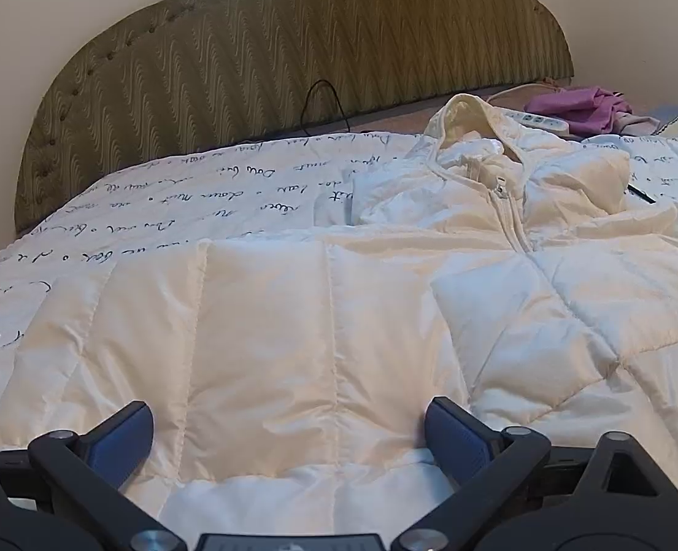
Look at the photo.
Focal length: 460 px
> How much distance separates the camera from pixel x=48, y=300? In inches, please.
7.5in
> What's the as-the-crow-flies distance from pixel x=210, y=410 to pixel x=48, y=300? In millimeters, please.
110mm
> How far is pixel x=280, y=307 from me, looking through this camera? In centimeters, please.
17.6cm
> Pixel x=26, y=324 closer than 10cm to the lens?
no
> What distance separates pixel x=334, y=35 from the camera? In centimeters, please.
96.3cm
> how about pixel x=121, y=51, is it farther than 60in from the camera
no
